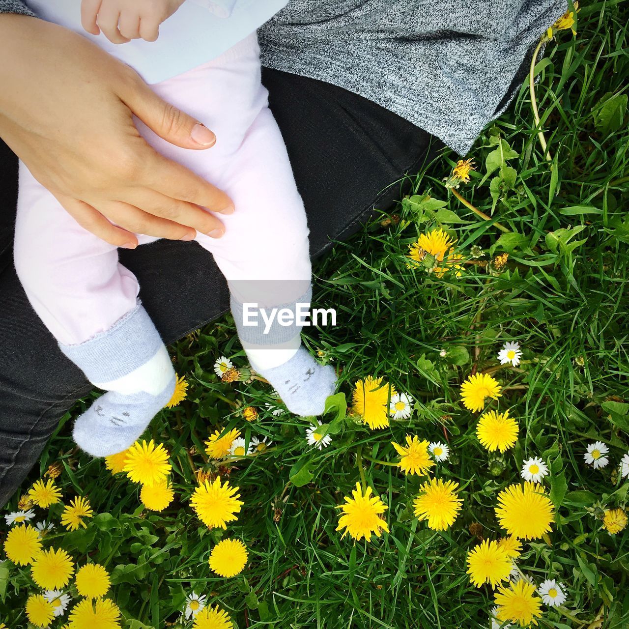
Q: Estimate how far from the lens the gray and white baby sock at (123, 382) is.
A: about 0.566 m
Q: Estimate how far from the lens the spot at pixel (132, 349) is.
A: about 0.557 m
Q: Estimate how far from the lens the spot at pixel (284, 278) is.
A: about 0.563 m
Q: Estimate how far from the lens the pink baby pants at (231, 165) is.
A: about 0.542 m
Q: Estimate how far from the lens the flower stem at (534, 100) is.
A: about 0.610 m
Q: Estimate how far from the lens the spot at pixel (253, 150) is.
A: about 0.546 m
